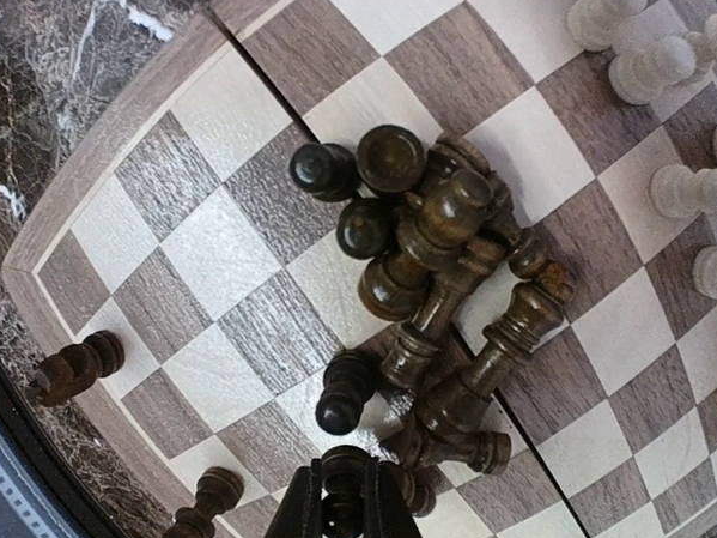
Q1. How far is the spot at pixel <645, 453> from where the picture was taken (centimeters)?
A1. Approximately 11.2 centimeters.

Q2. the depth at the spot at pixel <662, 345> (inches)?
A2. Approximately 4.2 inches.

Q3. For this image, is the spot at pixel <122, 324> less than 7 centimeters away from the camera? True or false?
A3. False.

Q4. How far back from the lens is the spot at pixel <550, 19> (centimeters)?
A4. Approximately 9.3 centimeters.

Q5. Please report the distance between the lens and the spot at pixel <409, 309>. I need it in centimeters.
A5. Approximately 9.8 centimeters.

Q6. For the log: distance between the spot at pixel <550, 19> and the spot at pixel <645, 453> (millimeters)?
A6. Approximately 145 millimeters.

